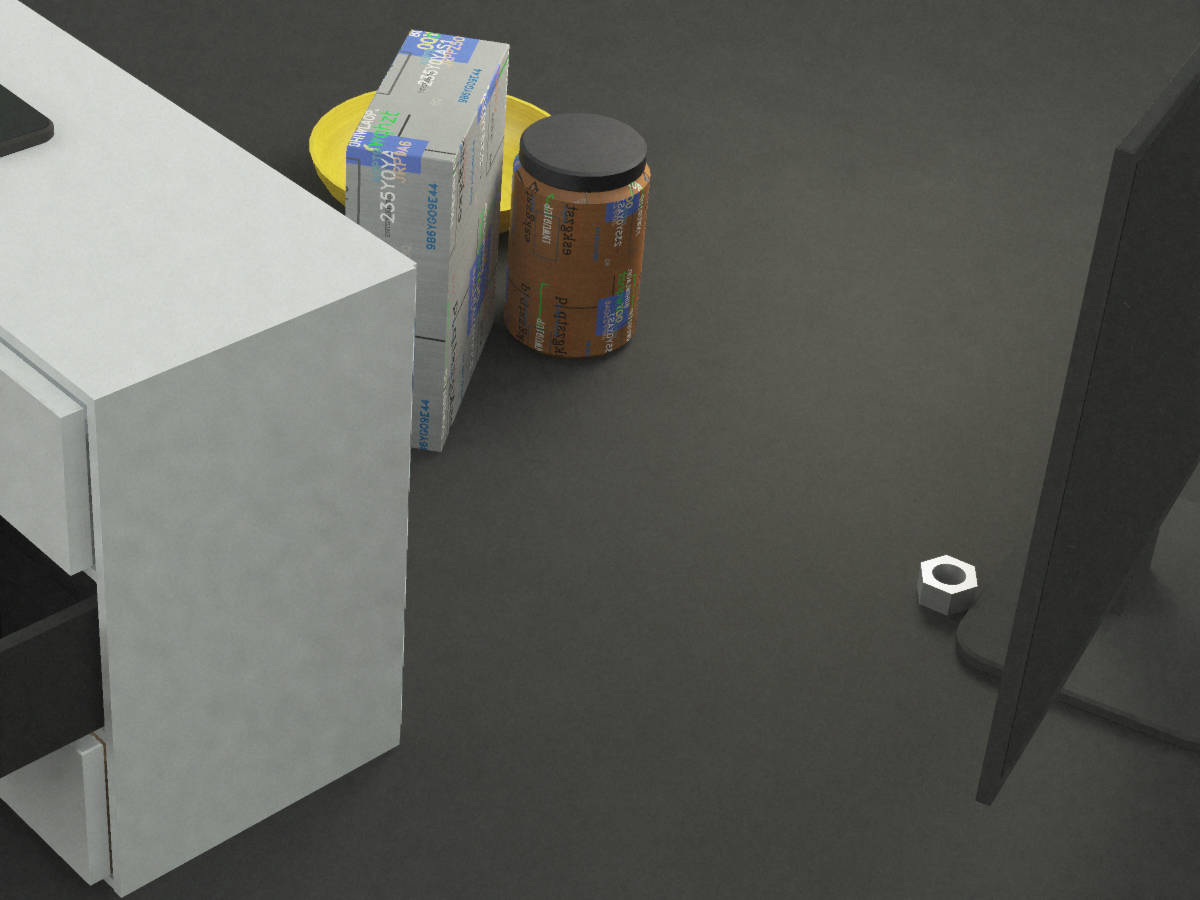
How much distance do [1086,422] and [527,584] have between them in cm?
45.2

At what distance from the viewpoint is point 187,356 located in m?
1.13

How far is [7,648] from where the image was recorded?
3.784 ft

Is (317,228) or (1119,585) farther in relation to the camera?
(1119,585)

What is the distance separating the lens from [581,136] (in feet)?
5.43

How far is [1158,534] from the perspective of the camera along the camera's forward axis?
5.155ft

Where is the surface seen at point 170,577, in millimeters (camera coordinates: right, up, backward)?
(-200, -59, -1189)

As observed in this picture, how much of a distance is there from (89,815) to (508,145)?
781mm

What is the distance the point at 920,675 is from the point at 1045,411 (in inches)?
11.72

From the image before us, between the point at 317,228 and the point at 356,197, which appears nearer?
the point at 317,228

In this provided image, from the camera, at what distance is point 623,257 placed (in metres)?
1.66

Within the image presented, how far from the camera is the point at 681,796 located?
1366mm

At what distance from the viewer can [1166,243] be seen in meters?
1.18

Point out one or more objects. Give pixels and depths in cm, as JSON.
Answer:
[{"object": "nut", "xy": [947, 585], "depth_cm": 150.3}]

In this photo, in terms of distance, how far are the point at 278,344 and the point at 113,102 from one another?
0.741 ft

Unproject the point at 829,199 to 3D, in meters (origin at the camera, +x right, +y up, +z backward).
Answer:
(0.171, 0.186, -1.898)

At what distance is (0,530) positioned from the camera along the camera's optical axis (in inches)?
52.45

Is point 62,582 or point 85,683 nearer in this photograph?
point 85,683
